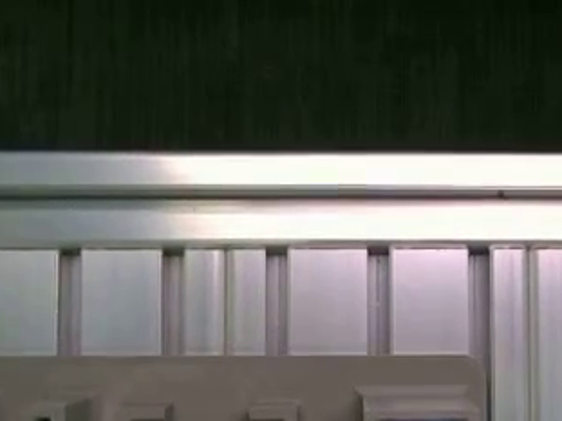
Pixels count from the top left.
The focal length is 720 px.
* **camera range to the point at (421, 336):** 27.1 cm
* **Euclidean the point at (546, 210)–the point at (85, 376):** 18.8 cm
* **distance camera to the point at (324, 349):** 27.4 cm
